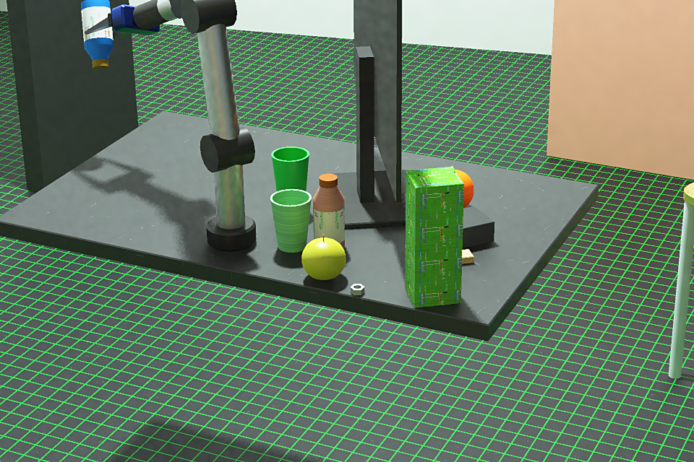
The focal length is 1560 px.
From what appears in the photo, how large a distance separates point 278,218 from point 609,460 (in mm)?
1035

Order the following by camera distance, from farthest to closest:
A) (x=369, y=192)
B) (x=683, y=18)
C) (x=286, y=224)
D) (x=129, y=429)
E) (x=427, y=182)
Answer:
(x=683, y=18) → (x=129, y=429) → (x=369, y=192) → (x=286, y=224) → (x=427, y=182)

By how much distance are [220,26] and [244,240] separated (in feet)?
1.18

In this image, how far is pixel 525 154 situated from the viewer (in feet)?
15.28

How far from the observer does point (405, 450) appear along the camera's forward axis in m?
3.25

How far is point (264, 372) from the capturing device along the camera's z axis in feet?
11.59

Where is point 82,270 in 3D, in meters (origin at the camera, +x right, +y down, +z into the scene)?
(-0.677, 0.101, 4.001)

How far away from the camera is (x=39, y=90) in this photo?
169.83 inches

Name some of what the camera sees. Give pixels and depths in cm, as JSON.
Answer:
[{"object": "box", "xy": [434, 236], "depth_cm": 237.0}, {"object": "nut", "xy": [357, 289], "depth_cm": 245.3}]

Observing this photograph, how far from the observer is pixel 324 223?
8.427ft

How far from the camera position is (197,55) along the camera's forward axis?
5486 mm

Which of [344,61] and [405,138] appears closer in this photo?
[405,138]

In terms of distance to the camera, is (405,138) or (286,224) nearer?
(286,224)

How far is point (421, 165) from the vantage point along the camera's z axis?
9.576ft

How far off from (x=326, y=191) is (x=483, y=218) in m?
0.27

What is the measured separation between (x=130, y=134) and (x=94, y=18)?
10.95 inches

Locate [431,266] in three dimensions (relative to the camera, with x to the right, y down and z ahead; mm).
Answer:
(130, 54, 2392)

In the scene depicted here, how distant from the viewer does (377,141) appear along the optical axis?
2671 millimetres
